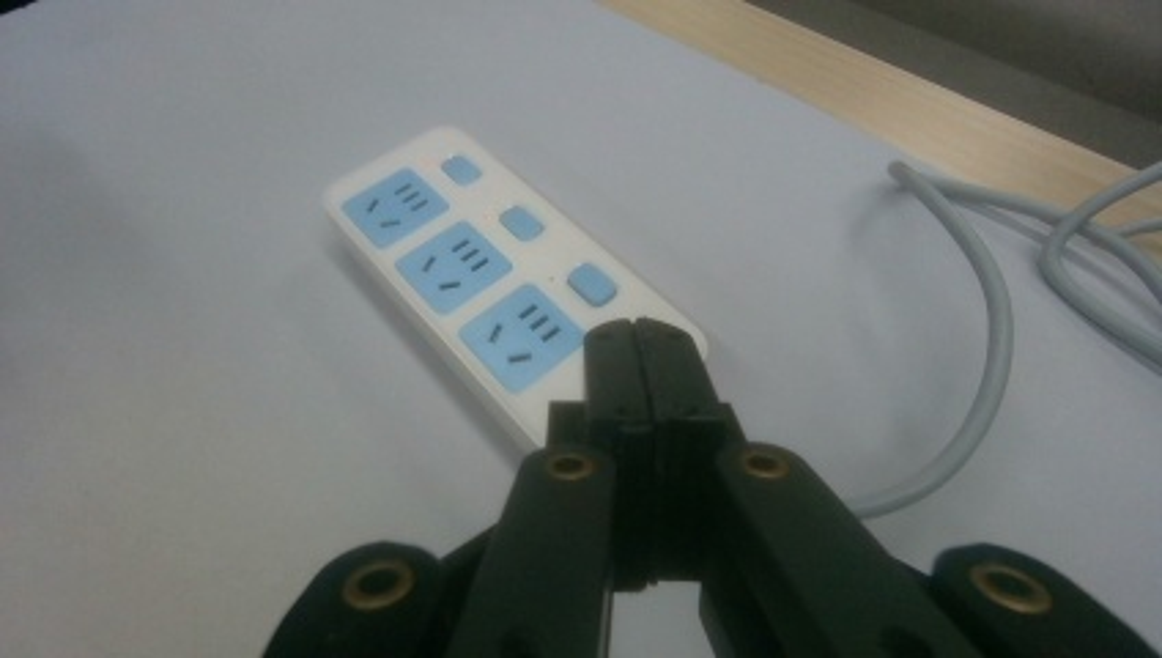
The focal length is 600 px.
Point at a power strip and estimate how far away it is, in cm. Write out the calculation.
Location: (489, 267)
Opposite edges: (434, 343), (572, 222)
Apparent size = sqrt((572 - 434)**2 + (343 - 222)**2) = 184 px
Physical size ~ 7.3 cm
Depth = focal length * physical size / apparent size = 600 * 7.3 / 184 = 23.8 cm
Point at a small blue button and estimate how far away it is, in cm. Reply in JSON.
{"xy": [590, 281], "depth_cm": 22.1}
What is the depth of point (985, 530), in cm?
20.4
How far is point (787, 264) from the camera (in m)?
0.26
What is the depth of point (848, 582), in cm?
5.3
